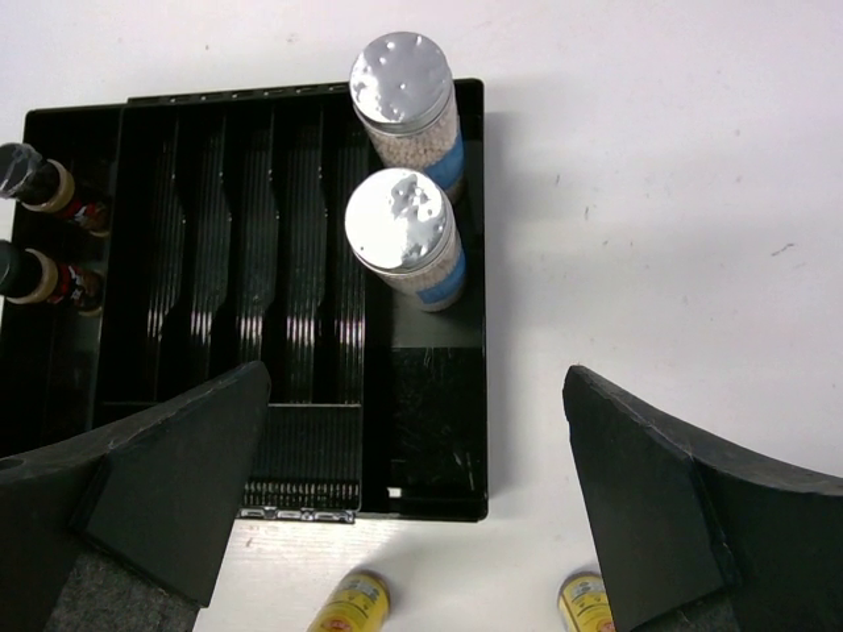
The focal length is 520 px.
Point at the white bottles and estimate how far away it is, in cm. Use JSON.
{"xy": [402, 224], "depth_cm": 27.1}
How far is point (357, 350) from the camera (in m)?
0.41
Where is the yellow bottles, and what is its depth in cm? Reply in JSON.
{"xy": [349, 605], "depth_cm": 33.7}
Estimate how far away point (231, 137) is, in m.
0.43
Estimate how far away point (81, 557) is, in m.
0.07
